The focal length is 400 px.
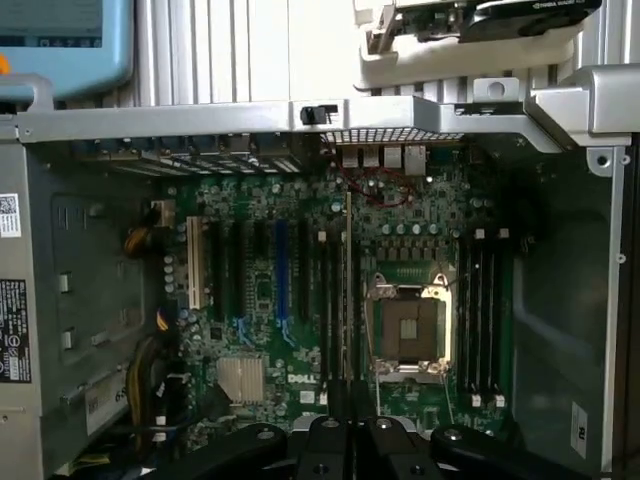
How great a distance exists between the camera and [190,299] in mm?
370

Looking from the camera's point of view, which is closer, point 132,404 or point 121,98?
point 132,404

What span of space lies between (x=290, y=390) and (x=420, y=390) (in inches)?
4.88

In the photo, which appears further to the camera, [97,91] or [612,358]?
[97,91]

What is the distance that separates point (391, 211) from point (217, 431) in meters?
0.276

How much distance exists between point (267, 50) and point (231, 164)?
0.140 meters

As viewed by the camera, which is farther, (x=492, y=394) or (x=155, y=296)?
(x=155, y=296)

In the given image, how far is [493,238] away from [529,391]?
131 mm

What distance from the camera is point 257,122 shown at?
0.213m

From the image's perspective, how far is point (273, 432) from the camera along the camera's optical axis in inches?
3.92

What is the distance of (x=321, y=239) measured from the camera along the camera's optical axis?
0.350 m

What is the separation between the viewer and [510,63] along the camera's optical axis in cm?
35.4

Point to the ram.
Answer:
(347,301)

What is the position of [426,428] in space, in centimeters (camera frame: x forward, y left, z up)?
(37.1, -10.2, -17.5)

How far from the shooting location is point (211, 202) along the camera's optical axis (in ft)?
1.236

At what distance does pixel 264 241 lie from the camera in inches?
14.70

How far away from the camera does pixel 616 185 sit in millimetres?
200

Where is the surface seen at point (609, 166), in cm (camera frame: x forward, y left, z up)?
(20.1, -15.0, 4.0)
